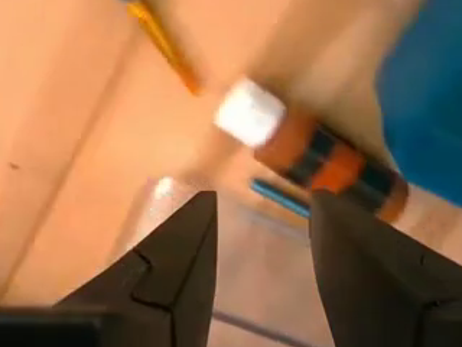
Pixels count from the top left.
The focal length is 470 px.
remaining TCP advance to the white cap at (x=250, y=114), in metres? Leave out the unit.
0.105
